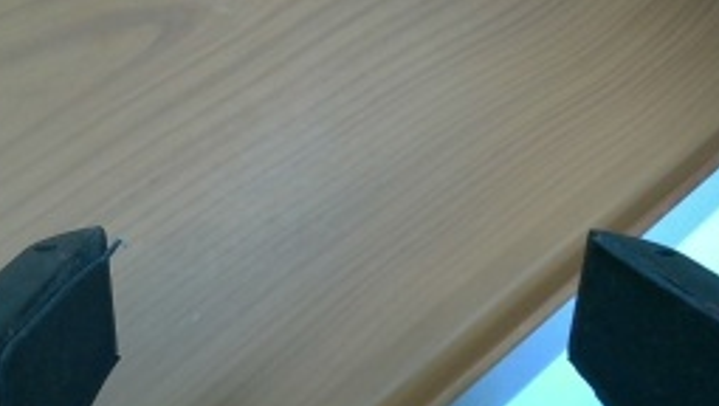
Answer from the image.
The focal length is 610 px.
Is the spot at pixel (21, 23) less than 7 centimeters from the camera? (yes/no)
No.
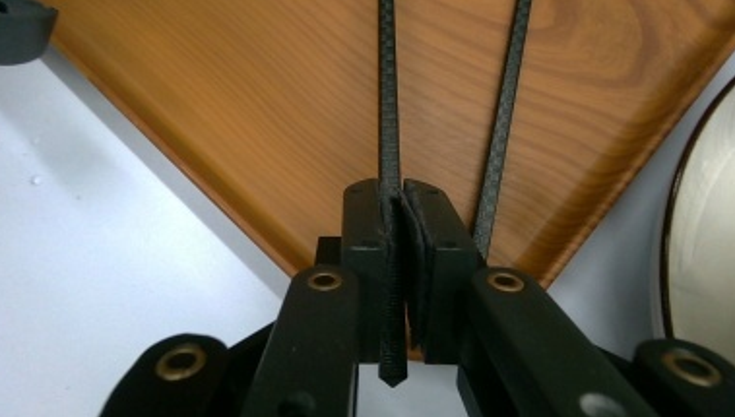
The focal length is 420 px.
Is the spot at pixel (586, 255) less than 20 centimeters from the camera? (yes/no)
Yes.
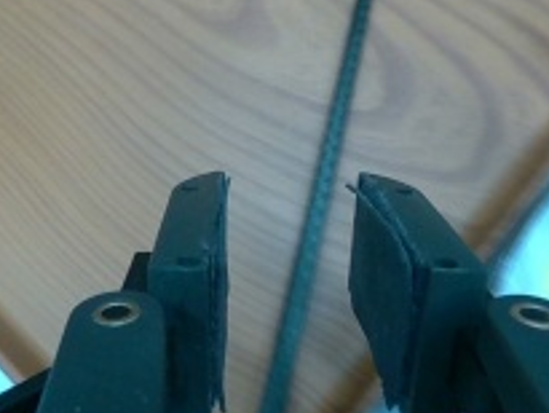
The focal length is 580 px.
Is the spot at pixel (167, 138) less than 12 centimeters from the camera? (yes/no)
No.
